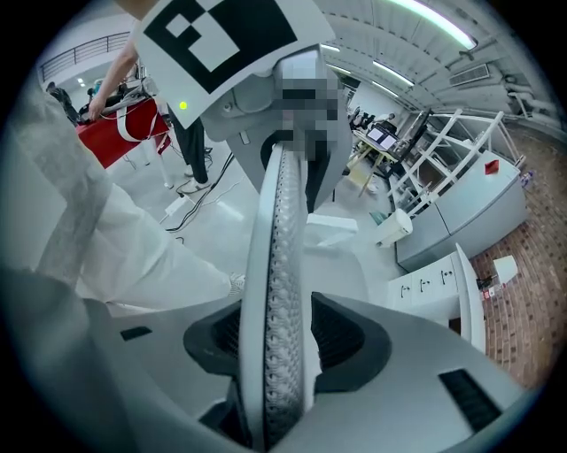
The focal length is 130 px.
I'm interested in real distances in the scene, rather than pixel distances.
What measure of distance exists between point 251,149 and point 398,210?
1608 millimetres

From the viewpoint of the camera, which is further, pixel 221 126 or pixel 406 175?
pixel 406 175

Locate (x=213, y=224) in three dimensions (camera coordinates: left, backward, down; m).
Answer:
(0.557, -0.949, -0.026)

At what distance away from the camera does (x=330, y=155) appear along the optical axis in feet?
0.331

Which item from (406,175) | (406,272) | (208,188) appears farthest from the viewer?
(406,175)

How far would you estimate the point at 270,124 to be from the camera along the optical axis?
0.084 meters

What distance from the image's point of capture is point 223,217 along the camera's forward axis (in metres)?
1.005

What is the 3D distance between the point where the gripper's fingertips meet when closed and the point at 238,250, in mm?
866

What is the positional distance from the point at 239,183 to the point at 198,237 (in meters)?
0.665

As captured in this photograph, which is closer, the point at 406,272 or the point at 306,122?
the point at 306,122

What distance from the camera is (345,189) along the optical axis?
5.705 ft

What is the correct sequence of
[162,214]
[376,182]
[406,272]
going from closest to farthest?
[162,214] → [406,272] → [376,182]

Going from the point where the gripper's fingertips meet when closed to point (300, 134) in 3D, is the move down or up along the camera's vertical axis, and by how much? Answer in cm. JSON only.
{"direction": "up", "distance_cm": 12.6}

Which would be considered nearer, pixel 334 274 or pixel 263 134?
pixel 263 134

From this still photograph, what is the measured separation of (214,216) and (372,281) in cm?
150.0

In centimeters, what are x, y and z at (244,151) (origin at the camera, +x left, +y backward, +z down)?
(3.4, -9.9, -6.3)

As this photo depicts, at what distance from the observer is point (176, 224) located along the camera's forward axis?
851mm

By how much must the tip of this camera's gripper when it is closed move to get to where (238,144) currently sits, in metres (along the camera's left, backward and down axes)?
(0.032, 0.012, -0.120)

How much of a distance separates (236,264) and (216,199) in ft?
1.990

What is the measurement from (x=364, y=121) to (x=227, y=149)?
5651 millimetres

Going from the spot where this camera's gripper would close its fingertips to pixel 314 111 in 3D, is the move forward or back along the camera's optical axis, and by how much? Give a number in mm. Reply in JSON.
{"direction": "back", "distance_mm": 31}

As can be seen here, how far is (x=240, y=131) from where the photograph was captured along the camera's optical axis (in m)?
0.086

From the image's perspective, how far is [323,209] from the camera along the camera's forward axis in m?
1.381

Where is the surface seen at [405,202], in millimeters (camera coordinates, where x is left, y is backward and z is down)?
(-1685, -1503, -363)

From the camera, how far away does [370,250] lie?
4.148 feet

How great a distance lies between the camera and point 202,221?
3.047 feet

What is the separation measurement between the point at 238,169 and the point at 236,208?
570mm
